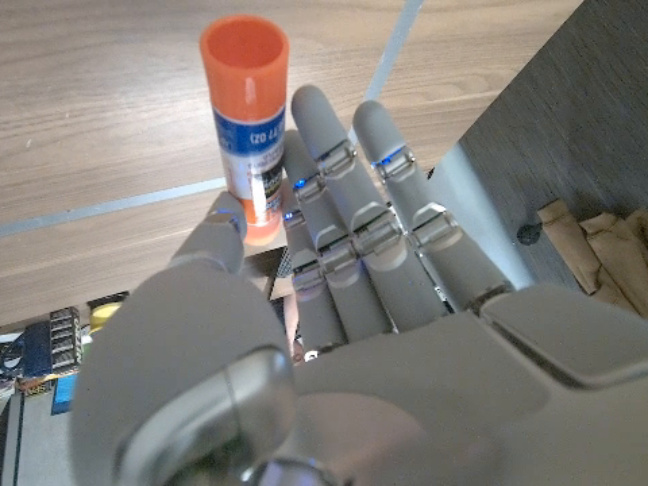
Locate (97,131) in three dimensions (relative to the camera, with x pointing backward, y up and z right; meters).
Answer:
(-0.239, 0.086, -0.191)

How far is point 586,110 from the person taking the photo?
1.306 metres

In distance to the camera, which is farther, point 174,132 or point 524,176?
point 524,176

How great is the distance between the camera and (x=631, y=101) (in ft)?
3.961

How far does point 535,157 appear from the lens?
57.84 inches

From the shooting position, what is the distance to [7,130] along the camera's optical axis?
207mm

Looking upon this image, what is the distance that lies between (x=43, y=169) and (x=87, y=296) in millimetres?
325

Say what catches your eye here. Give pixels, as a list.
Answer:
- glue stick [249, 115]

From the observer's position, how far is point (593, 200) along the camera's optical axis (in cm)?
133.1

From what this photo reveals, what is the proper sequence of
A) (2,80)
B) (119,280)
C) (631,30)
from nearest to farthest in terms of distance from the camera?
(2,80) < (119,280) < (631,30)

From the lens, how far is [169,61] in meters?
0.218

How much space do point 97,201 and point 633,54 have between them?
1.684 metres

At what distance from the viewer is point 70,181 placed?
269 millimetres

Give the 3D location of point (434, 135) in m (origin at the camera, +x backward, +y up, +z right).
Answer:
(-0.477, 0.148, 0.163)

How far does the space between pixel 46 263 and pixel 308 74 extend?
398 mm

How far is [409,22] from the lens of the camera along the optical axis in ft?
0.918

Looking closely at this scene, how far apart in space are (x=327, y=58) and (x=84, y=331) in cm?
77.8

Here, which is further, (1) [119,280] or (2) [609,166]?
(2) [609,166]
